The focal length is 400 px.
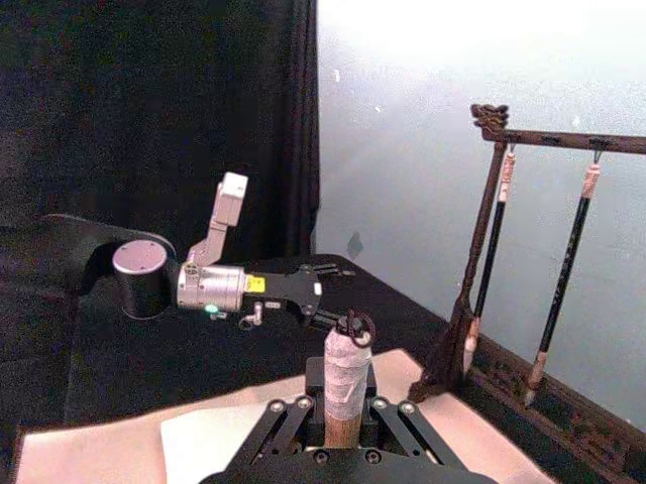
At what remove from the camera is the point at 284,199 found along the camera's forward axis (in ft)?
3.78

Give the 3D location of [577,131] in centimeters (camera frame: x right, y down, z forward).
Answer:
(33.2, -14.3, 50.8)

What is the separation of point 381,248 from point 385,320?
8.80 inches

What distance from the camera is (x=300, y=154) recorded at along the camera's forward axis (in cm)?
110.7

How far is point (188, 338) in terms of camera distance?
630mm

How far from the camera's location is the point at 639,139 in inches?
12.30

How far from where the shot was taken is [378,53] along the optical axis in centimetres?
85.3

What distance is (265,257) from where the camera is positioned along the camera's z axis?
1197mm

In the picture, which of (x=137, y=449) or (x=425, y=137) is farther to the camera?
(x=425, y=137)

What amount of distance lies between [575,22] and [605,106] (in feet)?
0.38

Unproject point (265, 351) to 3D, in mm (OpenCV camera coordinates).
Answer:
(-84, 167, 608)

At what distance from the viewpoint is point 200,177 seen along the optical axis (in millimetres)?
1043

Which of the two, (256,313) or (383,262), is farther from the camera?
(383,262)

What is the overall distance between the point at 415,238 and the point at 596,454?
493 mm

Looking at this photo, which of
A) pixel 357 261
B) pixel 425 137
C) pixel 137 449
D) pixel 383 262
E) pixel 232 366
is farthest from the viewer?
pixel 357 261

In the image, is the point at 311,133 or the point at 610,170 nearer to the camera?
the point at 610,170

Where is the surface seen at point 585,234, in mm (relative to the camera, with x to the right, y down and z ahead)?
(344, -10, 510)

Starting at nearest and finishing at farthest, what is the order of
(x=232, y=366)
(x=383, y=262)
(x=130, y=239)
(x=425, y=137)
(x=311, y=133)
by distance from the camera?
1. (x=130, y=239)
2. (x=232, y=366)
3. (x=425, y=137)
4. (x=383, y=262)
5. (x=311, y=133)

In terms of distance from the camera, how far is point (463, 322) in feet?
1.60

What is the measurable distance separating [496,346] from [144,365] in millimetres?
463

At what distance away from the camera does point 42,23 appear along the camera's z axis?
813 mm

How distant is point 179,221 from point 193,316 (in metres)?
0.42

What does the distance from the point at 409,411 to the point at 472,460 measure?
369 millimetres
